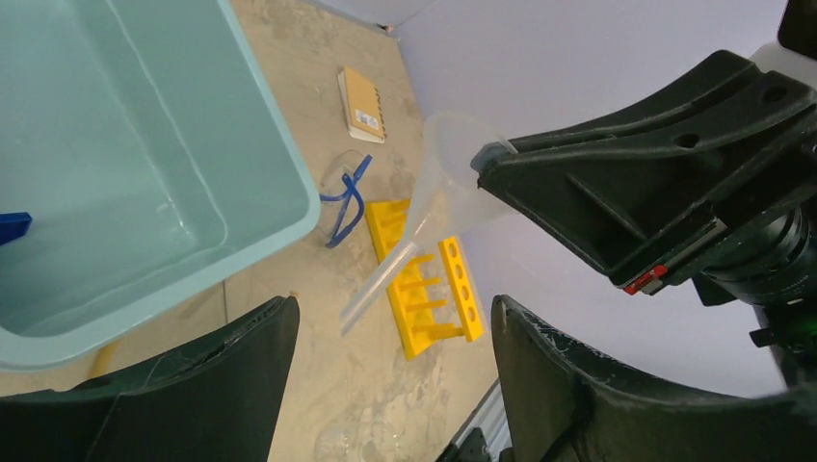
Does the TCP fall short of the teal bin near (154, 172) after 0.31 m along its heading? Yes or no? no
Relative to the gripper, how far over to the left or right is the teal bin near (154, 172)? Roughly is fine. left: 22 cm
